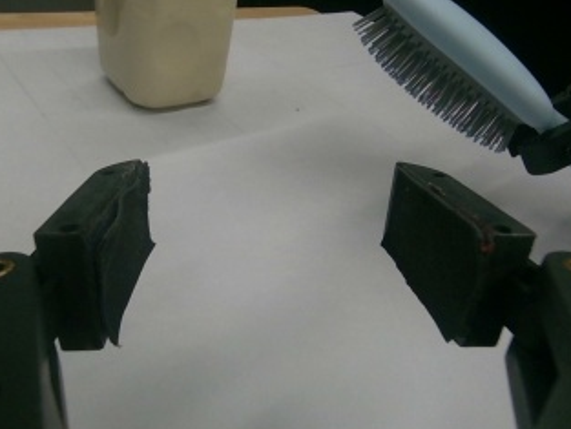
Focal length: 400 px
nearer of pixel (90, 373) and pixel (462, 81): Pixel (90, 373)
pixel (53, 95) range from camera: 275 millimetres
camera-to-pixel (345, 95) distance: 402 millimetres
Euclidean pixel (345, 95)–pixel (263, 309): 279 millimetres
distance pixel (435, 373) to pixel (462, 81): 149 millimetres
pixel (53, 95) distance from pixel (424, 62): 250 millimetres
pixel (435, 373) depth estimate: 186 millimetres
